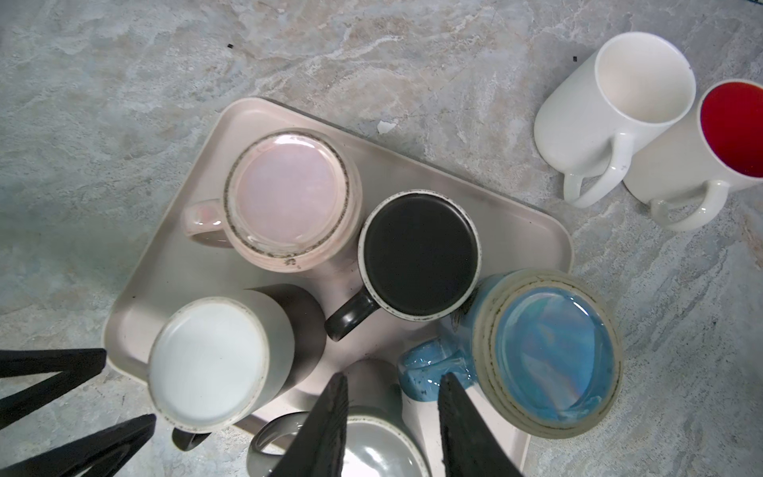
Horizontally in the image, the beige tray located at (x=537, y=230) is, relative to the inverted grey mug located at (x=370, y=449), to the right.
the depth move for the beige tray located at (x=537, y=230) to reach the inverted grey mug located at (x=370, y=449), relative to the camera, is closer
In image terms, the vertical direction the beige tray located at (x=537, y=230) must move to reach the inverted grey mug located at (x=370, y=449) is down.
